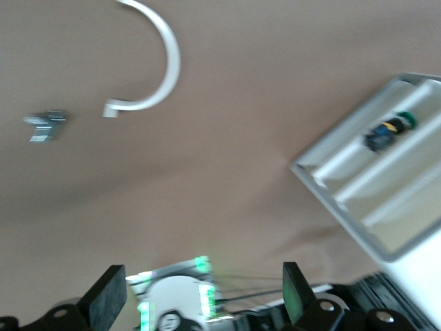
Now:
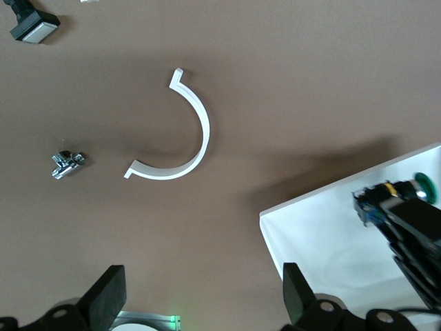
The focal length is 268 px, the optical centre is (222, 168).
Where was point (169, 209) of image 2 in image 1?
[160, 141]
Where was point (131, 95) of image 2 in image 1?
[86, 29]
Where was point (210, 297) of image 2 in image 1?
[228, 223]
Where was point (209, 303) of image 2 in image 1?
[229, 229]
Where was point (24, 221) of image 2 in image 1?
[22, 209]
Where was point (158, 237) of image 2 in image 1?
[160, 176]
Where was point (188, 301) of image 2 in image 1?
[209, 236]
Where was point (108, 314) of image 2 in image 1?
on the gripper
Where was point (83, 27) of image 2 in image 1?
out of view
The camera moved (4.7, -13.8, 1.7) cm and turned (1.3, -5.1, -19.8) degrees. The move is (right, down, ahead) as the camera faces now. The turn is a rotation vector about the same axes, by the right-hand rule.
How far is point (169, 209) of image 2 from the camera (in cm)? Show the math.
Same point in image 1: (160, 141)
Lens distortion: small
With the camera's turn undone = (160, 141) rotated by (-1.3, 5.1, 19.8) degrees = (196, 132)
Disparity in y = 132 - 209 = -77 px
Pixels from centre = 132 - 168 = -36 px
Depth = (focal length * move down - pixels from centre * move ahead) / disparity = (268 * (-13.8) - (-36) * 1.7) / (-77) = (-3698.4 - (-61.2)) / (-77) = -3637.2 / (-77) = 47.2 cm
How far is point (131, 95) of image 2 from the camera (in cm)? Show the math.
Same point in image 1: (86, 29)
Lens distortion: small
With the camera's turn undone = (86, 29) rotated by (-1.3, 5.1, 19.8) degrees = (167, 9)
Disparity in y = 9 - 95 = -86 px
Pixels from centre = 9 - 168 = -159 px
Depth = (focal length * move down - pixels from centre * move ahead) / disparity = (268 * (-13.8) - (-159) * 1.7) / (-86) = (-3698.4 - (-270.3)) / (-86) = -3428.1 / (-86) = 39.9 cm
